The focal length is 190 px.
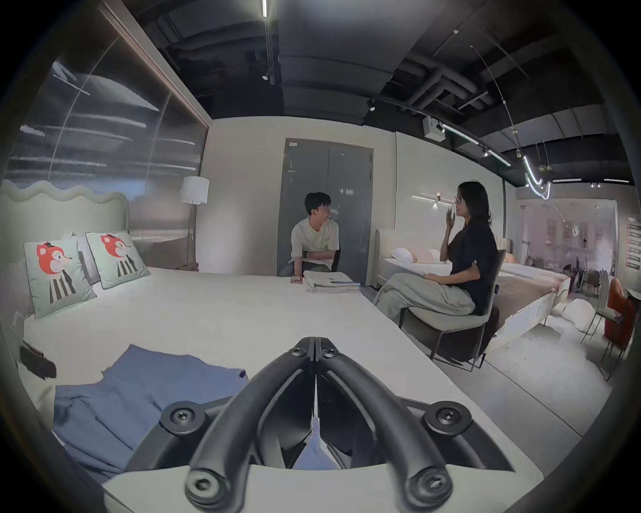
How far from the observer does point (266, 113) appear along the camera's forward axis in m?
2.478

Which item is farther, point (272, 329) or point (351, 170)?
point (351, 170)

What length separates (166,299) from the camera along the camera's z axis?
67.4 cm

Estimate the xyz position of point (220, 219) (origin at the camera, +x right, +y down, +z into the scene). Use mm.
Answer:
(-1545, -592, 2635)

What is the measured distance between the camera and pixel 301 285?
3.666ft

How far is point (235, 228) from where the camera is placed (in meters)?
2.687

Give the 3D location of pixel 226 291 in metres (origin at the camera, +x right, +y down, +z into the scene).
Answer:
(-0.481, 0.174, 0.885)

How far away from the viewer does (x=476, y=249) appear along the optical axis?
2.664ft

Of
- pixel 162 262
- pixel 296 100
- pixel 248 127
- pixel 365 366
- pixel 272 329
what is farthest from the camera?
pixel 248 127

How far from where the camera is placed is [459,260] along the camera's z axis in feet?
3.009

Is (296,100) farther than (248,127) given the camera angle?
No

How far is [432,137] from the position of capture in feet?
9.274

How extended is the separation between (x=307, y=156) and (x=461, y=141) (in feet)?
10.615

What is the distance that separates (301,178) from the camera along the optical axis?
2.727m

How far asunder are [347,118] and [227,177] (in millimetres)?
2151

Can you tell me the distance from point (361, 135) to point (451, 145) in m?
2.167

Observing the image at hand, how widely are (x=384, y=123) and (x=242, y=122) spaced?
8.070ft

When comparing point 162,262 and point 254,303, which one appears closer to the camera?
point 254,303

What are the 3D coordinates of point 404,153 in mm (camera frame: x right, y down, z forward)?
(1484, -1856, 2836)

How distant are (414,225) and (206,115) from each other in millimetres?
3997

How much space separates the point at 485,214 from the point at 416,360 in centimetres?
97.2

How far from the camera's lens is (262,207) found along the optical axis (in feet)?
8.868

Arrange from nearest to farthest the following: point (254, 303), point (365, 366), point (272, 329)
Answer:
1. point (365, 366)
2. point (272, 329)
3. point (254, 303)
